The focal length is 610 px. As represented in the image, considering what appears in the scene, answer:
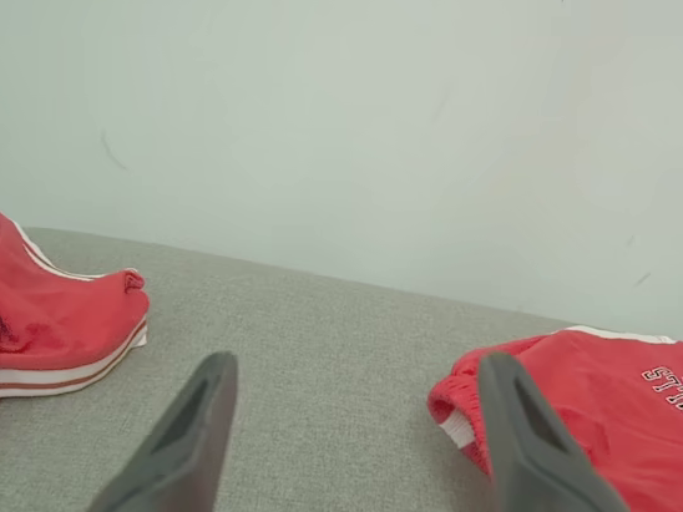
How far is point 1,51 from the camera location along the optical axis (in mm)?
554

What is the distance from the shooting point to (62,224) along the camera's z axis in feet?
2.007

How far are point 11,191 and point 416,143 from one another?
1.297 ft

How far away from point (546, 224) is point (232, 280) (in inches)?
13.24

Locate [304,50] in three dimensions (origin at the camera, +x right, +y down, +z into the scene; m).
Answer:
(-0.033, -0.179, 0.547)

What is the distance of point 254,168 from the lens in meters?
0.585

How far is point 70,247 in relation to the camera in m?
0.437

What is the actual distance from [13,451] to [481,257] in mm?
467

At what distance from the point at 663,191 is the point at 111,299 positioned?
51.5 cm

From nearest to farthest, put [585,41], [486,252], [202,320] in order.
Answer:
[202,320] → [585,41] → [486,252]

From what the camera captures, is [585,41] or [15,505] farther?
[585,41]

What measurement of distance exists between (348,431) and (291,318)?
0.107 m

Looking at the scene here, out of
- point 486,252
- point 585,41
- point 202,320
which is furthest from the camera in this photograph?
point 486,252

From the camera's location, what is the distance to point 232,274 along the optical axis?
42.0cm

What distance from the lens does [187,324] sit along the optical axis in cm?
34.6

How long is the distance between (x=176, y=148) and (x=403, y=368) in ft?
1.140

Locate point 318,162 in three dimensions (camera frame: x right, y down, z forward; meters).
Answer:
(-0.022, -0.087, 0.582)

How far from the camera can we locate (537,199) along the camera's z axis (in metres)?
0.588

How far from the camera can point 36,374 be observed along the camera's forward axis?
0.261 m

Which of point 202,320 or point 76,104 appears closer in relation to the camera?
point 202,320

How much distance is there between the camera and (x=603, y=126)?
56.1 cm

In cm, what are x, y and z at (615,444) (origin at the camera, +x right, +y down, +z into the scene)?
(13.7, 9.5, 29.6)

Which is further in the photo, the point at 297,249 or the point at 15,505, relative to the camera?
the point at 297,249
